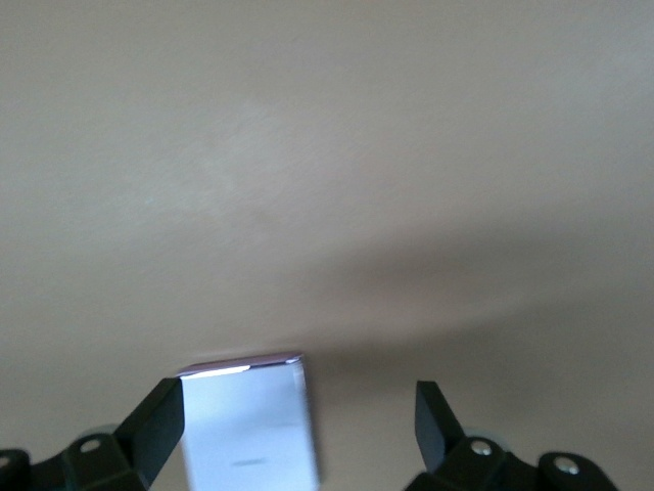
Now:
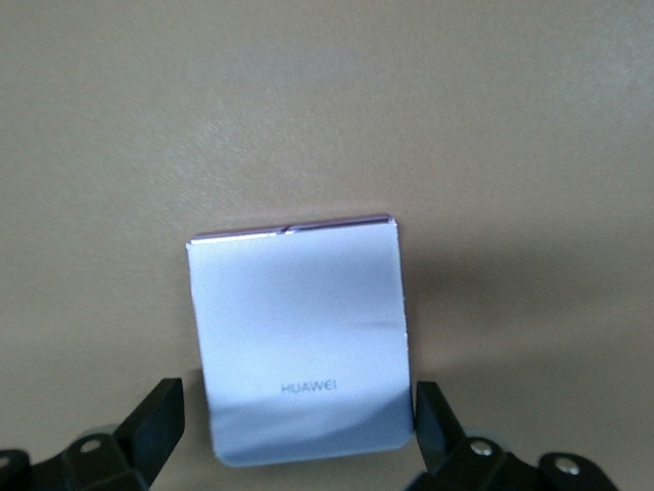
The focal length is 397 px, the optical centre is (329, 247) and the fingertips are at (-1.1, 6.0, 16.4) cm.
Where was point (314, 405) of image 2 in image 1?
[252, 475]
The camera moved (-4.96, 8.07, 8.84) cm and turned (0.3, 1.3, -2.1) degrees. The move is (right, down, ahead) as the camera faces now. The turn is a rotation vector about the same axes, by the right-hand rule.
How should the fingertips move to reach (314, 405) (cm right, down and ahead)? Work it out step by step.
Match in image 1: (252, 475)
Lens distortion: small
Without the rotation = (252, 475) rotated by (-0.3, -1.3, 2.1) degrees = (234, 476)
Shift in x = 234 - 314 = -80 px
Pixels from centre = 234 - 329 = -95 px
Depth = (focal length × move right - pixels from centre × move ahead) / shift = (397 × (-4.96) - (-95) × 8.84) / (-80) = (-1969.12 - (-839.8)) / (-80) = -1129.32 / (-80) = 14.1 cm
Right of the camera = (x - centre x) × depth / focal length = (314 - 329) × 14.1 / 397 = -0.5 cm
Down from the camera = (y - centre y) × depth / focal length = (405 - 247) × 14.1 / 397 = 5.6 cm
Offset = (right, down, depth) - fingertips = (-0.5, 5.6, 14.1) - (-1.1, 6.0, 16.4) = (0.6, -0.4, -2.3) cm
Between the fingers? yes
